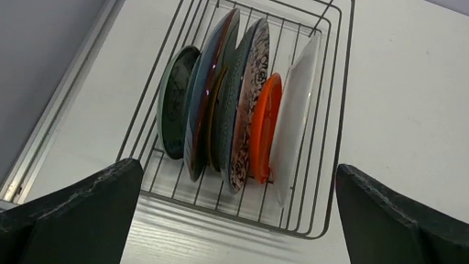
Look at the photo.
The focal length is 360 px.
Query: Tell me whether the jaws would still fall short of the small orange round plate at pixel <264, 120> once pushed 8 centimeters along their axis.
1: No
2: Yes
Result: 2: Yes
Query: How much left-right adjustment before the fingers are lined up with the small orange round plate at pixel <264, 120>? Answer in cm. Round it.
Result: 2 centimeters to the right
